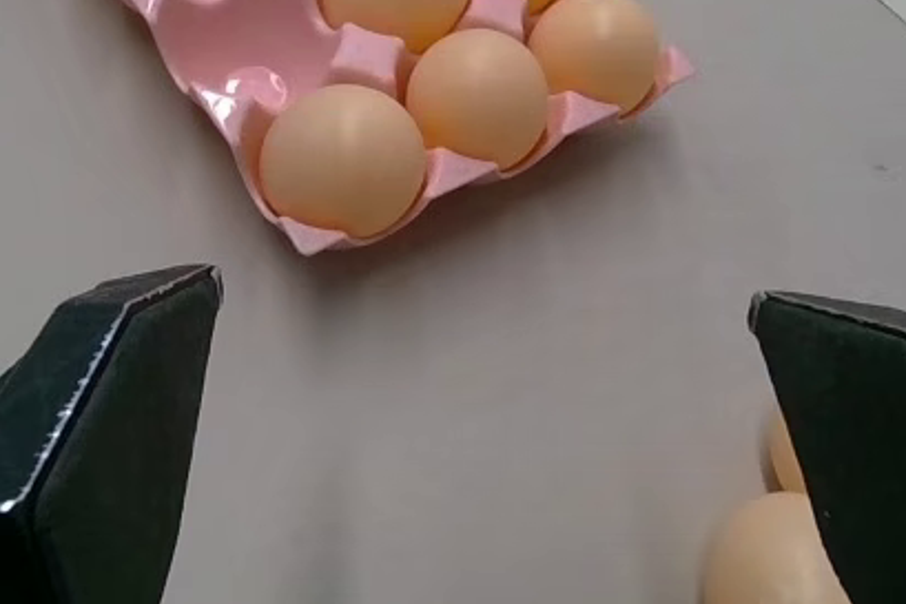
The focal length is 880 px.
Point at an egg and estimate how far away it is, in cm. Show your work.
Position in the image: (344, 153)
Edge pixels: (266, 136), (425, 179)
Apparent size = sqrt((425 - 266)**2 + (179 - 136)**2) = 165 px
Real size ~ 4.0 cm
Depth = focal length * real size / apparent size = 880 * 4.0 / 165 = 21.3 cm
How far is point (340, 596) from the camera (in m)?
0.180
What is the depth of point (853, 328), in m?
0.083
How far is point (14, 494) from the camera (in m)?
0.057
